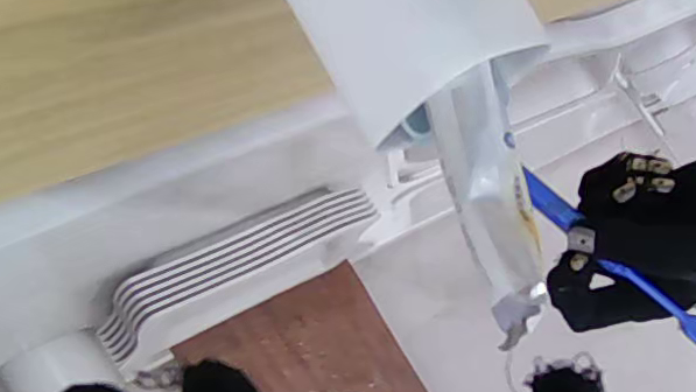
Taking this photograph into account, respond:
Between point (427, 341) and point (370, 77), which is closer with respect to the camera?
point (370, 77)

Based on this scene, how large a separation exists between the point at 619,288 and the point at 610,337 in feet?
1.166

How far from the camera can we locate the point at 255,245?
53.7cm

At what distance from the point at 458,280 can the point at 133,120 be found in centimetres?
33.8

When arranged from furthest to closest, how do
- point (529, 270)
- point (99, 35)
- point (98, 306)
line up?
point (98, 306) > point (99, 35) > point (529, 270)

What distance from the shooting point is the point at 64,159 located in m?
0.441

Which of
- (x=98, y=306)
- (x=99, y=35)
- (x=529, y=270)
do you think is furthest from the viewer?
(x=98, y=306)

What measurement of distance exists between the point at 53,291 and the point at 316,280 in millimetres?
198

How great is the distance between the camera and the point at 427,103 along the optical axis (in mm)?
292

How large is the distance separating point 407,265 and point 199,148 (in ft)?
0.713

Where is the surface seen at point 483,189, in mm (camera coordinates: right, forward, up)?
(58, 270, 3)

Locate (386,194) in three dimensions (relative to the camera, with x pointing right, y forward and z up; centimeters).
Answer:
(3.8, 61.1, 0.1)

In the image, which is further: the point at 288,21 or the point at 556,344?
the point at 556,344

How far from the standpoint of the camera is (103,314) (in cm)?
50.5

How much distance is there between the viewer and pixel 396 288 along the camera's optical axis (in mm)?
608

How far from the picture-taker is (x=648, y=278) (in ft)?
1.118

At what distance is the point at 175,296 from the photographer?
1.652 ft

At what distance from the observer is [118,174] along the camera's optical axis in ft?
1.703

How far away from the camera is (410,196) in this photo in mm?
624

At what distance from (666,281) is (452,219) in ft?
1.077

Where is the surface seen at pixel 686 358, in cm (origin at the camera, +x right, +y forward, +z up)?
(40.5, 69.5, -19.3)

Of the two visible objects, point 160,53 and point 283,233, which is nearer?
point 160,53

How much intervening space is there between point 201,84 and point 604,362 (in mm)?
500
